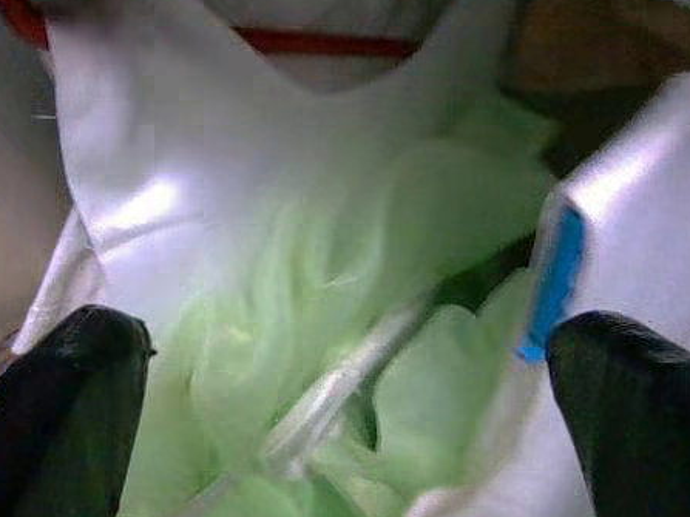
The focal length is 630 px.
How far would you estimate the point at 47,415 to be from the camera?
64mm

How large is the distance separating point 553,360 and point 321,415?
0.454 feet

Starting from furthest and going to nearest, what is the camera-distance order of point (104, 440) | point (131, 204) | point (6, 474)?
point (131, 204), point (104, 440), point (6, 474)

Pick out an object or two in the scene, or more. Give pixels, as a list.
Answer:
- white plastic bag (193, 158)

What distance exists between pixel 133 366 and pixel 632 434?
2.72 inches

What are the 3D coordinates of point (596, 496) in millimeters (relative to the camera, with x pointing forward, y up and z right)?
(91, -34, 36)

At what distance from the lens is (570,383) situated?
99mm

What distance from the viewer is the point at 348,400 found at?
0.793 ft

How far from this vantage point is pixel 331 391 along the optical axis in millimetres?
231

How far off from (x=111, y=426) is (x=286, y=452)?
0.516 ft

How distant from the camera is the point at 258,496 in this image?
235mm

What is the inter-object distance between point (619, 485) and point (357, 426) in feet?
0.541

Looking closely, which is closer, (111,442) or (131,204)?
(111,442)

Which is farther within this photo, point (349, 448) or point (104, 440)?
point (349, 448)

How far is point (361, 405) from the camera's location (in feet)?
0.795

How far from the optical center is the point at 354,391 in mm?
241

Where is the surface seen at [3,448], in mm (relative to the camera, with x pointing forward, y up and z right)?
(59, -19, -34)

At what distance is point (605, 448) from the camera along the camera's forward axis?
0.283 feet
